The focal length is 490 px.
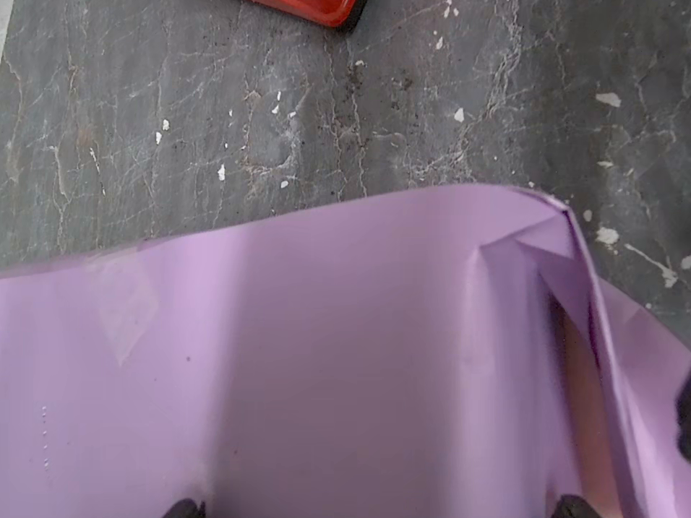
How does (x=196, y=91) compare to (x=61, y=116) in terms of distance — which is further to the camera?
(x=61, y=116)

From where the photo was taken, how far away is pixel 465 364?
0.072 m

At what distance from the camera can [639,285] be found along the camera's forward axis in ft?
0.406

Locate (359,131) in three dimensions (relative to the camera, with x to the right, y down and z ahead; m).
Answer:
(0.006, -0.045, 0.182)

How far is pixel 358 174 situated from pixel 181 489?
0.377 ft

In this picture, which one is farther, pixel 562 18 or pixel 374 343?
pixel 562 18

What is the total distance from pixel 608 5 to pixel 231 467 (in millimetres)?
151

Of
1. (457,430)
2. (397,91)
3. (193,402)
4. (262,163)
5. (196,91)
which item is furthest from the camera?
(196,91)

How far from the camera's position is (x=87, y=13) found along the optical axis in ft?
1.020

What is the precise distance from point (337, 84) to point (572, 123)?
0.299ft

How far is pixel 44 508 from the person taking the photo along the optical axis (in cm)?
12.0

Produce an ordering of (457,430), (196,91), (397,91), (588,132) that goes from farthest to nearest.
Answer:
(196,91), (397,91), (588,132), (457,430)

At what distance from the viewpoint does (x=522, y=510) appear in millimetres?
73

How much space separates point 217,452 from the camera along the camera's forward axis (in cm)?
9.5

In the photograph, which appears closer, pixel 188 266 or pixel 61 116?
pixel 188 266

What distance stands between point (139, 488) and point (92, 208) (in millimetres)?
213

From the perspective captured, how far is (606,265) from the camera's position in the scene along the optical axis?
0.423ft

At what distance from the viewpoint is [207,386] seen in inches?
3.87

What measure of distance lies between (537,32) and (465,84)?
26 mm

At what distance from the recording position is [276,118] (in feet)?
0.681

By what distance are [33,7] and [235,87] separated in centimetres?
23.2

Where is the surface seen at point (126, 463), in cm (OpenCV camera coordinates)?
(-4.6, 4.1, 10.8)

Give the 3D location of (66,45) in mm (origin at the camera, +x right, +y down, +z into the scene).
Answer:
(-176, -127, 321)
